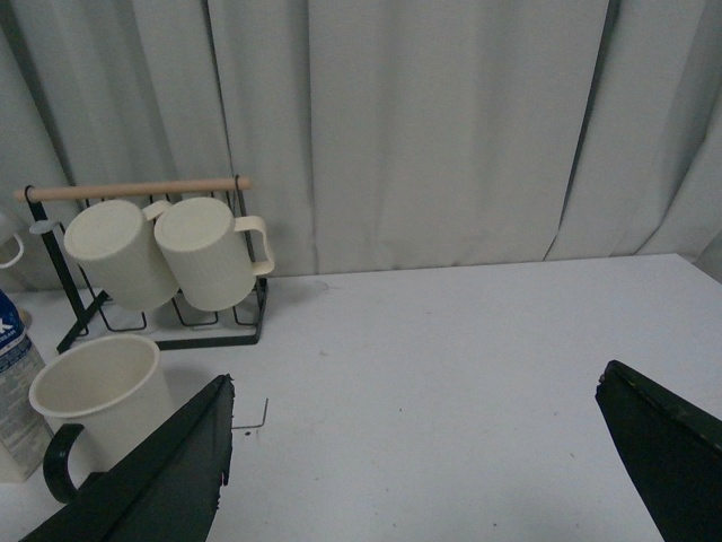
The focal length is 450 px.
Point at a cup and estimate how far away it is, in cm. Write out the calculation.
Position in the image: (199, 237)
Opposite edges: (193, 198), (243, 297)
Size in pixels = √((243 - 193)² + (297 - 198)²) = 111 px
True size ≈ 11.4 cm
Distance = focal length · true size / size in pixels = 450 · 11.4 / 111 = 46.2 cm
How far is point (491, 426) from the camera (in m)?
0.41
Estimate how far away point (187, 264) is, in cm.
42.8
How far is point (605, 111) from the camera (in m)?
0.52
